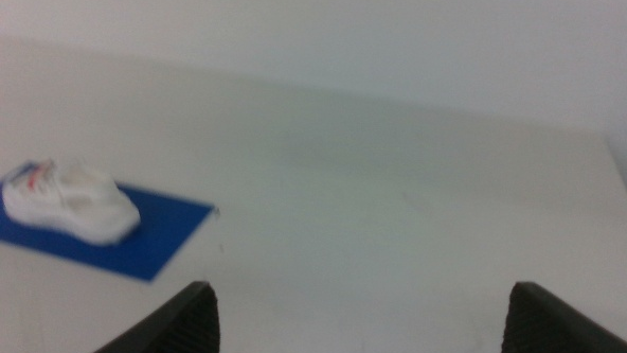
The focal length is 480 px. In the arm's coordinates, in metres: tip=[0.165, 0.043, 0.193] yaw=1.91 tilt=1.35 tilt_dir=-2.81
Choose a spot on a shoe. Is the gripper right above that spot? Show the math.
Shoe: pixel (69, 201)
Where the gripper would land: below the picture
Offset right in the picture ≈ -0.222 m
Offset up in the picture ≈ 0.239 m
Picture right, in the arm's axes = (cos(yaw), sin(yaw)) = (cos(1.91), sin(1.91)) = (-0.333, 0.943)
Picture up, in the arm's axes = (-sin(yaw), cos(yaw)) = (-0.943, -0.333)
Move = offset right × picture right + offset up × picture up = -0.222 × (-0.333, 0.943) + 0.239 × (-0.943, -0.333) = (-0.151, -0.289) m
Goal = tip + move = (0.165, 0.043) + (-0.151, -0.289) = (0.014, -0.246) m
Distance to move = √((-0.151)² + (-0.289)²) = 0.326 m
Lined up (within 0.02 m)? 0.326 ≥ 0.02, so no
